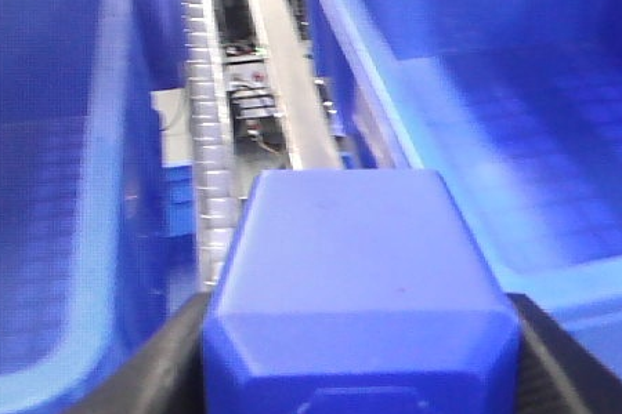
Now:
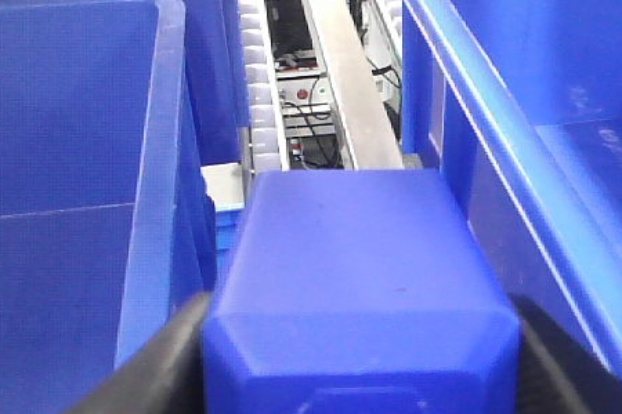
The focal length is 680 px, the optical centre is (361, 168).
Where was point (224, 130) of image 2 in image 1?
[167, 61]
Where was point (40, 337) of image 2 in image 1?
[24, 206]
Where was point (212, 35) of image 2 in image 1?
out of view
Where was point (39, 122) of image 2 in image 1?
[16, 47]
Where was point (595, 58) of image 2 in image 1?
[463, 1]
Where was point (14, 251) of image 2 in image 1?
out of view
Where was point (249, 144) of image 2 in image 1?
[189, 78]
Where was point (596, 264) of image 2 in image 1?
[387, 81]
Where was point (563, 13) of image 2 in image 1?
out of view
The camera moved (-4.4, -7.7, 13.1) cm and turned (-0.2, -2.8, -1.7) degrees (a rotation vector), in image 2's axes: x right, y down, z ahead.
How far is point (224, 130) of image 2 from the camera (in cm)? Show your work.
In image 1: (167, 61)
Lens distortion: small
Corrected for the turn = (167, 61) rotated by (0.2, 2.8, 1.7) degrees = (206, 55)
Parallax in y = 55 - 130 = -75 px
Pixels from centre = 55 - 168 = -113 px
Depth = (focal length * move down - pixels from centre * move ahead) / parallax = (680 * (-7.7) - (-113) * 13.1) / (-75) = (-5236 - (-1480.3)) / (-75) = -3755.7 / (-75) = 50.1 cm
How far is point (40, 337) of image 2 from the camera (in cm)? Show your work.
In image 1: (24, 206)
Lens distortion: small
Corrected for the turn = (24, 206) rotated by (0.2, 2.8, 1.7) degrees = (64, 193)
Parallax in y = 193 - 337 = -144 px
Pixels from centre = 193 - 168 = 25 px
Depth = (focal length * move down - pixels from centre * move ahead) / parallax = (680 * (-7.7) - 25 * 13.1) / (-144) = (-5236 - 327.5) / (-144) = -5563.5 / (-144) = 38.6 cm
